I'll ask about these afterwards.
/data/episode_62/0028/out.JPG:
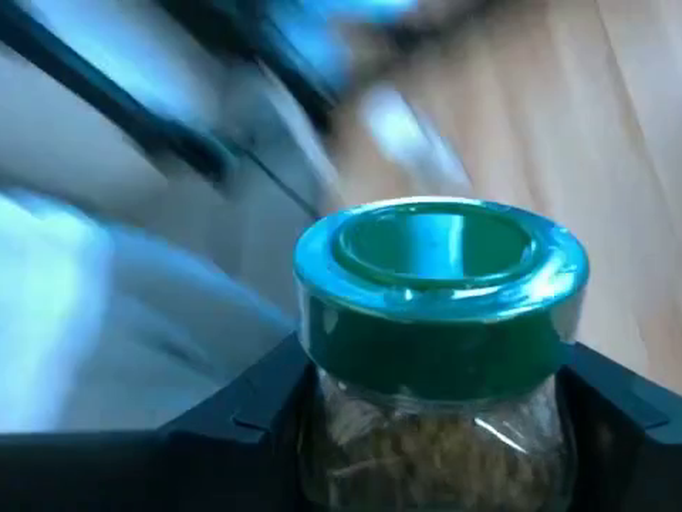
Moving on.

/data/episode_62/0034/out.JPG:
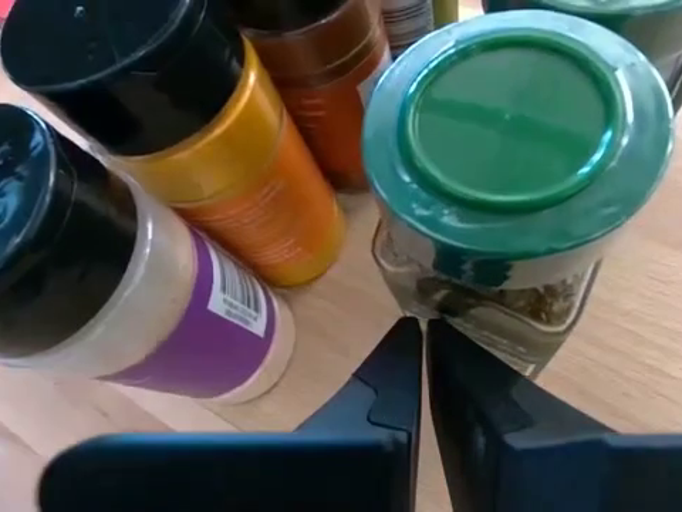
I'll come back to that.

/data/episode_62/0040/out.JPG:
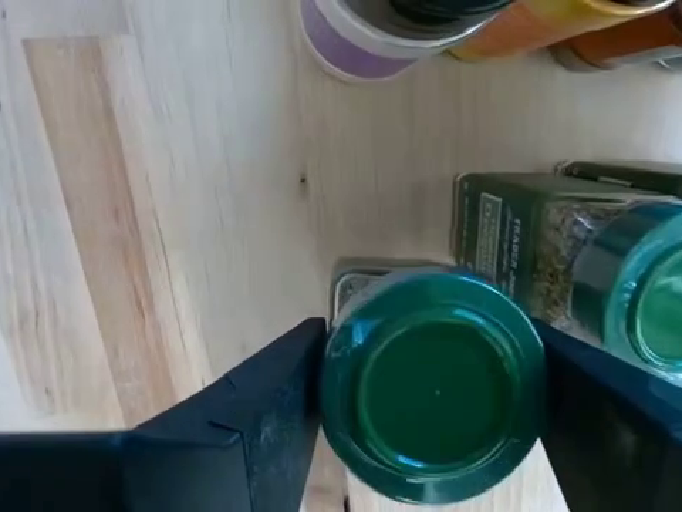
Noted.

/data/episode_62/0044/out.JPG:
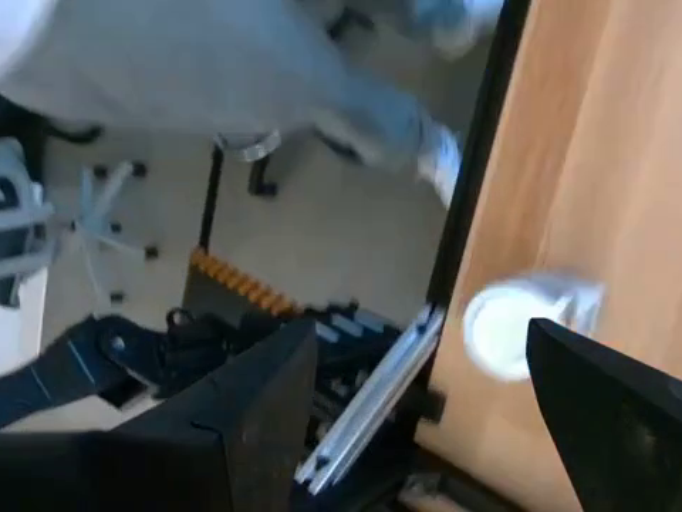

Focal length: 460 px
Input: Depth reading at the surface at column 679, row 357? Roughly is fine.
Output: 248 mm.
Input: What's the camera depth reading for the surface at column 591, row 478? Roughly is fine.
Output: 76 mm.
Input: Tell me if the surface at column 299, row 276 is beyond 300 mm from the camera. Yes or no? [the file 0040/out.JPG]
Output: No.
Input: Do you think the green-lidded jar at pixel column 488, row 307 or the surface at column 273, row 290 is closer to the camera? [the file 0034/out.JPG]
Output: The green-lidded jar at pixel column 488, row 307.
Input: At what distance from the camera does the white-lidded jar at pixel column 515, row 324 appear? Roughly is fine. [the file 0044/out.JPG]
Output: 206 mm.
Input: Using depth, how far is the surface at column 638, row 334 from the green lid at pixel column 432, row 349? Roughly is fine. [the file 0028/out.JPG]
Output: 342 mm.
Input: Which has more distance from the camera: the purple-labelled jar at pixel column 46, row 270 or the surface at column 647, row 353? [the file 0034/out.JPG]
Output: The surface at column 647, row 353.
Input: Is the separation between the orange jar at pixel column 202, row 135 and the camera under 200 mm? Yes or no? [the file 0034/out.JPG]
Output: Yes.
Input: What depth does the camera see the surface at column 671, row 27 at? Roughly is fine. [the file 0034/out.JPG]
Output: 71 mm.
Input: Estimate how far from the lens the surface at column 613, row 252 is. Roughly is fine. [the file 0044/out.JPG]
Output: 271 mm.
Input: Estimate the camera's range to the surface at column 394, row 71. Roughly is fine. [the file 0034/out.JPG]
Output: 72 mm.
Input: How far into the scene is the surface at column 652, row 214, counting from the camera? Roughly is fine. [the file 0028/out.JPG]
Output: 345 mm.
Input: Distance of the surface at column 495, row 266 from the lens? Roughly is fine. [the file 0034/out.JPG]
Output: 62 mm.
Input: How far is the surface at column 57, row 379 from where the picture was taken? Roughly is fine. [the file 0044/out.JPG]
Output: 450 mm.
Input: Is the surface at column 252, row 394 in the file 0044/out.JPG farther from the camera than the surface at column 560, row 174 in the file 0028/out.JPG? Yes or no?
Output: No.
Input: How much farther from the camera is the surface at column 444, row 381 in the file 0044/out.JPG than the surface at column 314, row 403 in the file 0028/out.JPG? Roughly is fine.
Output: 273 mm.
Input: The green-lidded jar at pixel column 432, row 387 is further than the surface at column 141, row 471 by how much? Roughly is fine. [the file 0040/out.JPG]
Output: 43 mm.
